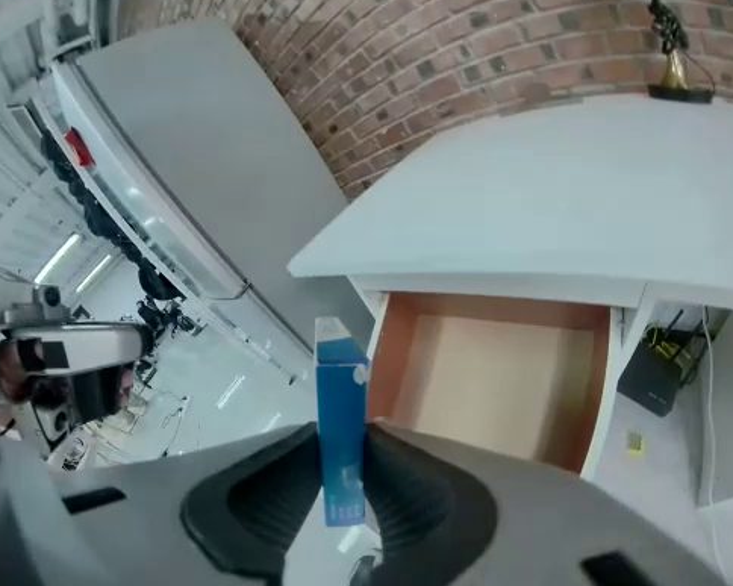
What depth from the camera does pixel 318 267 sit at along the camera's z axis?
230 mm

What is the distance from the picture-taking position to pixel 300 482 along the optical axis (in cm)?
7.6

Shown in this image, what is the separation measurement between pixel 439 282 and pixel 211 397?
7.313 feet

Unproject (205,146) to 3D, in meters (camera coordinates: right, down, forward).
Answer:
(-0.401, -0.391, 0.452)

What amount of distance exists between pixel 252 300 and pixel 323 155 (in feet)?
2.03

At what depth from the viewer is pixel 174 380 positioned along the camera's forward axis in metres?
2.19

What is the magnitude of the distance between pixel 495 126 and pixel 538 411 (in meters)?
0.48

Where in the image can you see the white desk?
(582,190)

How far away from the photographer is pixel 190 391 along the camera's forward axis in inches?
72.98

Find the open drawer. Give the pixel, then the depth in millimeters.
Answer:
(505, 385), 279 millimeters

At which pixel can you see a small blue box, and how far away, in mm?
[339,379], 88 mm

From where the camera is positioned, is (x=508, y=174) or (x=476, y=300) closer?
(x=508, y=174)

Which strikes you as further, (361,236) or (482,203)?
(361,236)

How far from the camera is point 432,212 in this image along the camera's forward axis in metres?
0.20

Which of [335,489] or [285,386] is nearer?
[335,489]

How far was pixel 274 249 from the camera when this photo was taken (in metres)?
0.62

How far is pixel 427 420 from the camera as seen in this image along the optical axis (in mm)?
322

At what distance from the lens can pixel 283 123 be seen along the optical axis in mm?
619

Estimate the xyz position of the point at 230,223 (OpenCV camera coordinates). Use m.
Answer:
(-0.345, -0.187, 0.520)

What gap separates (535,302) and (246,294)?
0.61m
